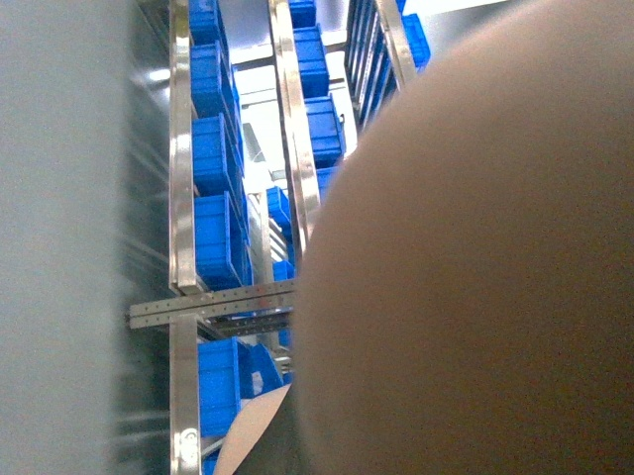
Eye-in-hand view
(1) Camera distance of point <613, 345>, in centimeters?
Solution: 4.0 cm
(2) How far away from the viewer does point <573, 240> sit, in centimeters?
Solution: 4.1 cm
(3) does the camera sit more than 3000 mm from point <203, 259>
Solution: no
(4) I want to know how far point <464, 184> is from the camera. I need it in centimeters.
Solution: 4.6 cm
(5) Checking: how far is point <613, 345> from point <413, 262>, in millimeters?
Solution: 22 mm
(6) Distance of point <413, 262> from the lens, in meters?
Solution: 0.048 m
